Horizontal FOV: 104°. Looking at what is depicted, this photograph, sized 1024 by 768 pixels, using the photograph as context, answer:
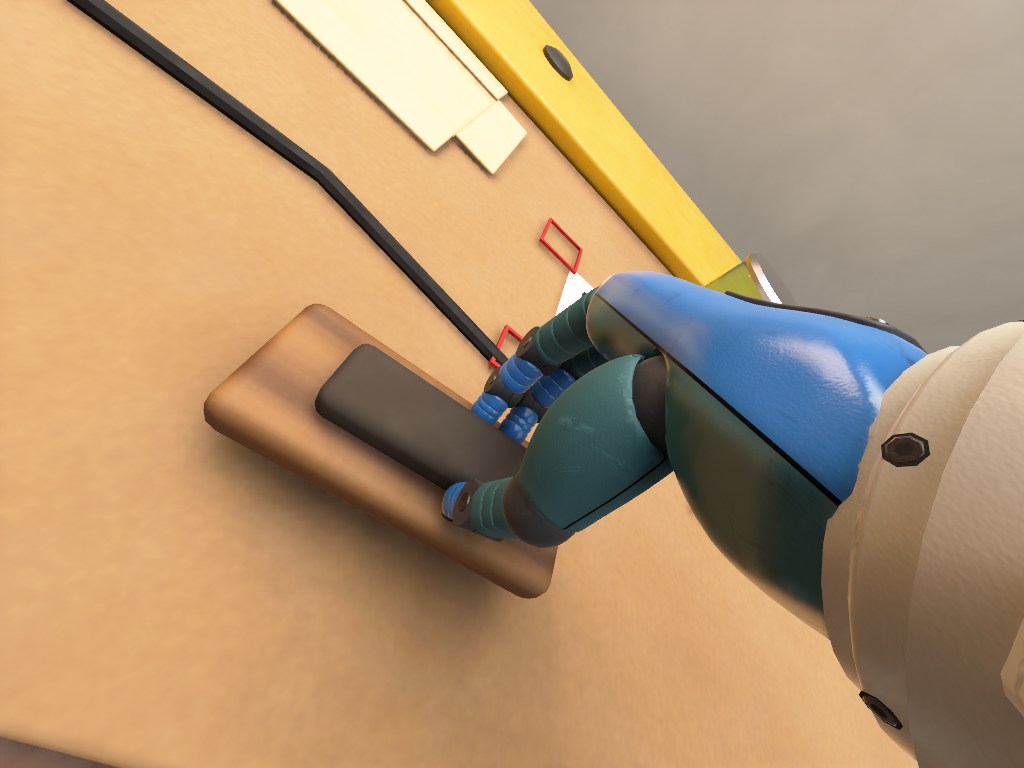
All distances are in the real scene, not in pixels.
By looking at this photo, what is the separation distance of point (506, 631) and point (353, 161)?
0.325m

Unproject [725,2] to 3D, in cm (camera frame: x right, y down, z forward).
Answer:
(46.8, -83.5, 87.8)

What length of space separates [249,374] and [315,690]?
124mm

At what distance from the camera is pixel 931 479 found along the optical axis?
0.133ft

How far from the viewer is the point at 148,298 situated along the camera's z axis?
0.573 ft

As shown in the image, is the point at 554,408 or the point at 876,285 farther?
the point at 876,285

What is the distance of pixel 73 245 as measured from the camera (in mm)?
166

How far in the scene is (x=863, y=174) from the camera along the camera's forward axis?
1.025m

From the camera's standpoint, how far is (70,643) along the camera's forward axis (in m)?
0.123

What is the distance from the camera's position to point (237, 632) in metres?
0.148

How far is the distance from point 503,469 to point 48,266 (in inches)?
7.80

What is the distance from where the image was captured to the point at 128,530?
14.1 centimetres

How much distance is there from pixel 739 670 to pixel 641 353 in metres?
0.366

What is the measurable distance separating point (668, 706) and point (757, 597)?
0.188 m

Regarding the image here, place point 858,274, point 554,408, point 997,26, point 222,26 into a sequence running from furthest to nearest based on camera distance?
point 858,274, point 997,26, point 222,26, point 554,408

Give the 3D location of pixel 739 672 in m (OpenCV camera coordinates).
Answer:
(0.184, 0.233, 0.324)

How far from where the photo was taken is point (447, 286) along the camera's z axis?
299mm

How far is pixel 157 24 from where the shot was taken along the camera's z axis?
0.777ft

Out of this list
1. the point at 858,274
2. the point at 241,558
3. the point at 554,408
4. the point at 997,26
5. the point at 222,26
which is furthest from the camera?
the point at 858,274

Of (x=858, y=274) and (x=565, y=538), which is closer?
(x=565, y=538)

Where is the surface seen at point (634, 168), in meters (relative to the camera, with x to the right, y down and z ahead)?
(0.202, -0.355, 0.660)

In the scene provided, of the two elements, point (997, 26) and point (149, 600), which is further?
point (997, 26)

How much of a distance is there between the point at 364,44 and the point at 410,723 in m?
0.486
